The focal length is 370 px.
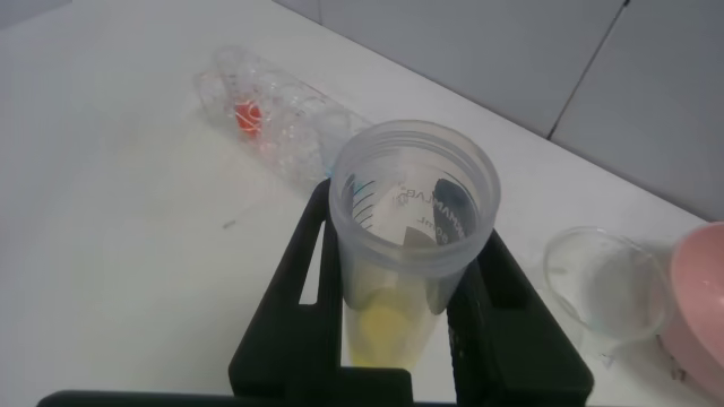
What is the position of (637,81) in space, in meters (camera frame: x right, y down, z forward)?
(0.266, -0.120, 0.347)

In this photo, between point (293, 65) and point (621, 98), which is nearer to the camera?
point (621, 98)

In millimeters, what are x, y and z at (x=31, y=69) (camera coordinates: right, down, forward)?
(-498, -210, 552)

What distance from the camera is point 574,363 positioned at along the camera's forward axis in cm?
6.6

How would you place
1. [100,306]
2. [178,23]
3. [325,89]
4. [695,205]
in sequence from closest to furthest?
[100,306]
[695,205]
[325,89]
[178,23]

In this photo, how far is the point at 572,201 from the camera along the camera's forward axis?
403mm

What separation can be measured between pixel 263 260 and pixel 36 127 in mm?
384

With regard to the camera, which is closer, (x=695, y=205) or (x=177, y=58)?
(x=695, y=205)

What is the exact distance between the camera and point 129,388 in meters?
0.304

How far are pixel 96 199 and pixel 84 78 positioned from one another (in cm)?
24.4

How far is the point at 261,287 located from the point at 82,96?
0.413 m

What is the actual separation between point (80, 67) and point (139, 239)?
0.356 meters

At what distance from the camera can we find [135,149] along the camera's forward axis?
1.498 ft

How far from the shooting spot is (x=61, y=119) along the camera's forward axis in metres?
0.490

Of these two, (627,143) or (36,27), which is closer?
(627,143)

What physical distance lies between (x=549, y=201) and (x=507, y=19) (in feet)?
0.665

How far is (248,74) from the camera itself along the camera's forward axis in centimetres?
38.2

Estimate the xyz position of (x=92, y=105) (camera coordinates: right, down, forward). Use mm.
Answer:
(-370, -141, 504)

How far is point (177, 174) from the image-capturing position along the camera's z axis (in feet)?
1.422

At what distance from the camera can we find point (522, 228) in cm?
38.6

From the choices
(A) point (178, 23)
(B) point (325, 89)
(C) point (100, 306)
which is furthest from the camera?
(A) point (178, 23)

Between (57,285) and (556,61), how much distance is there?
558mm

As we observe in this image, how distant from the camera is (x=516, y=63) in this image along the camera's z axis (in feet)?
1.370
